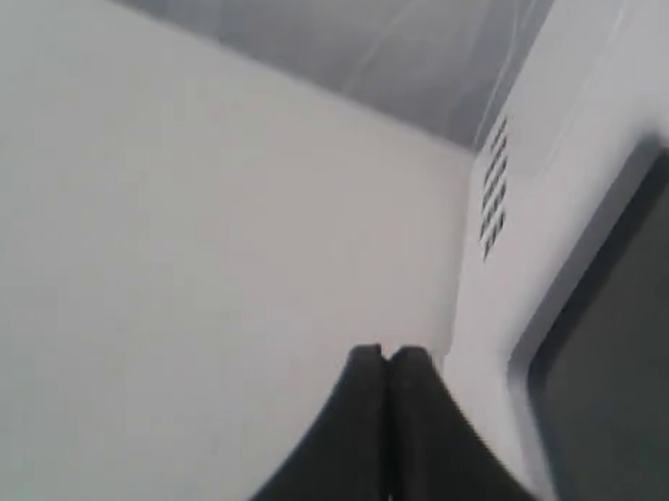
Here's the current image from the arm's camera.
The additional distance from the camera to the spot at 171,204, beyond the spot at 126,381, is 13 cm.
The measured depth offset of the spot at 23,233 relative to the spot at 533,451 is 9 cm.
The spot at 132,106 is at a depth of 55 cm.
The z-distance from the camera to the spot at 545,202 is 33 cm.
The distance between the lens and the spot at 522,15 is 68 cm.
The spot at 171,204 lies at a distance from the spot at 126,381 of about 16 cm.
